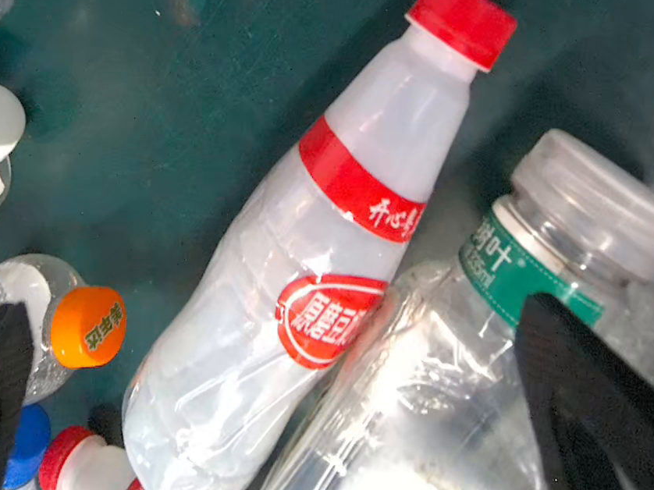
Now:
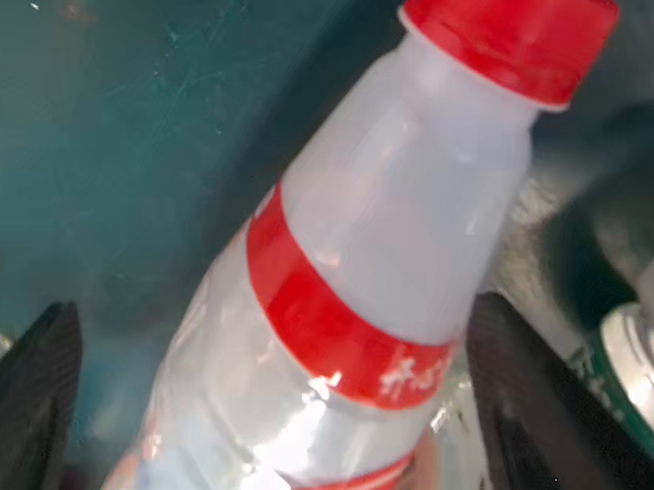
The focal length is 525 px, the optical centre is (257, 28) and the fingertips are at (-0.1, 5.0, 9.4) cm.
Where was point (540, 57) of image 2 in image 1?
[477, 39]
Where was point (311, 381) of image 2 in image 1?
[343, 215]
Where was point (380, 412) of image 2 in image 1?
[379, 238]
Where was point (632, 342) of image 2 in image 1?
[507, 204]
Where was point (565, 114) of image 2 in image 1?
[488, 74]
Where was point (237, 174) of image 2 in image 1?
[279, 130]
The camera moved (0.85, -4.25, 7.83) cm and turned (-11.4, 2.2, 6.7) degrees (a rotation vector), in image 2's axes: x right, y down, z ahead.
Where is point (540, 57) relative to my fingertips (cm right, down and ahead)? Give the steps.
Match in image 1: (477, 39)
Lens distortion: small
With the camera's turn undone = (477, 39) rotated by (11.4, -2.2, -6.7) degrees = (452, -91)
Shift in y = -91 - 57 = -148 px
Pixels from centre = -91 - 28 = -119 px
Depth = (focal length * move down - pixels from centre * move ahead) / shift = (525 * (-4.25) - (-119) * 7.83) / (-148) = (-2231.25 - (-931.77)) / (-148) = -1299.48 / (-148) = 8.8 cm
Right of the camera = (x - centre x) * depth / focal length = (540 - 257) * 8.8 / 525 = 4.7 cm
Down from the camera = (y - centre y) * depth / focal length = (57 - 28) * 8.8 / 525 = 0.5 cm
From the fingertips = (right, down, depth) - fingertips = (4.7, 0.5, 8.8) - (-0.1, 5.0, 9.4) = (4.8, -4.5, -0.6) cm
Between the fingers? no
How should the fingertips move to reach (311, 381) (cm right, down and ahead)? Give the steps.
Match in image 1: (343, 215)
Lens distortion: small
With the camera's turn undone = (343, 215) rotated by (11.4, -2.2, -6.7) degrees = (333, 94)
Shift in y = 94 - 381 = -287 px
Pixels from centre = 94 - 28 = 66 px
Depth = (focal length * move down - pixels from centre * move ahead) / shift = (525 * (-4.25) - 66 * 7.83) / (-287) = (-2231.25 - 516.78) / (-287) = -2748.03 / (-287) = 9.6 cm
Right of the camera: about 1.0 cm
Down from the camera: about 6.1 cm
From the fingertips = (right, down, depth) - fingertips = (1.0, 6.1, 9.6) - (-0.1, 5.0, 9.4) = (1.1, 1.1, 0.2) cm
Between the fingers? yes
